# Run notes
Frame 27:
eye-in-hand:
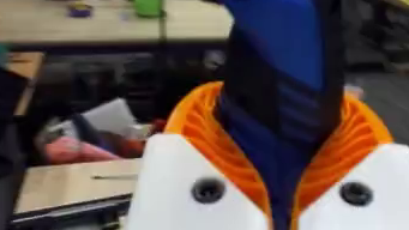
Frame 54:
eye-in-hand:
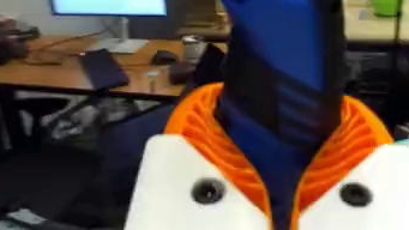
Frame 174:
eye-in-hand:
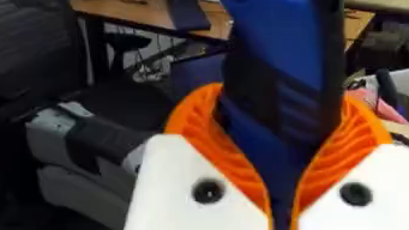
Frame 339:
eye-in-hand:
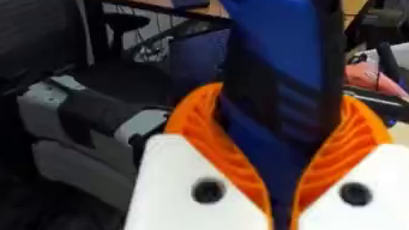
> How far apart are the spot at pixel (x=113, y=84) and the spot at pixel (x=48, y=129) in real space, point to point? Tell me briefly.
About 1.32 metres.
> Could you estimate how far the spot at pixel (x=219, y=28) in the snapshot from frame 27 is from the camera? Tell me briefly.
Maybe 2.51 metres.
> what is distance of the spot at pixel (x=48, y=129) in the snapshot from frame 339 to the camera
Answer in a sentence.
The depth is 0.51 metres.
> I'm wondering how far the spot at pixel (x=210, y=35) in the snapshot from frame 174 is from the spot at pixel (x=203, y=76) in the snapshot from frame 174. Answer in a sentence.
They're about 0.47 metres apart.
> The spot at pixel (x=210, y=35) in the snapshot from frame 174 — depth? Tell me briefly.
Close to 1.60 metres.
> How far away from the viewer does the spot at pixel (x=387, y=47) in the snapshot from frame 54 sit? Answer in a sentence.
I'd estimate 2.09 metres.
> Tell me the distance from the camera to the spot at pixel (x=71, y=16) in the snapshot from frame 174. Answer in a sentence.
I'd say 1.96 metres.
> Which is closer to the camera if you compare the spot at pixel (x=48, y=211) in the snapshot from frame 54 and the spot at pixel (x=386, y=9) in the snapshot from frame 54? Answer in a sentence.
The spot at pixel (x=48, y=211) in the snapshot from frame 54 is nearer the lens.
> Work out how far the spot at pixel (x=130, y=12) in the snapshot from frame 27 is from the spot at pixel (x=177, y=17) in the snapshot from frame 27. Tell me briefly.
Looks like 0.30 metres.
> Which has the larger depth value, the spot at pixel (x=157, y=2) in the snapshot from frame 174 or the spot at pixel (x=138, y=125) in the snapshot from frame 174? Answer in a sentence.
I'd go with the spot at pixel (x=157, y=2) in the snapshot from frame 174.
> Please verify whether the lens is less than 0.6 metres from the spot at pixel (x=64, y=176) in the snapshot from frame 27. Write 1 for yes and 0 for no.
0
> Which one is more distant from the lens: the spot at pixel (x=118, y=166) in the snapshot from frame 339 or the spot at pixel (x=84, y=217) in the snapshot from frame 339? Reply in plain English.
The spot at pixel (x=84, y=217) in the snapshot from frame 339, by depth.
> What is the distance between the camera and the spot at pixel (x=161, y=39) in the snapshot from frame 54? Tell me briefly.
2.44 metres.
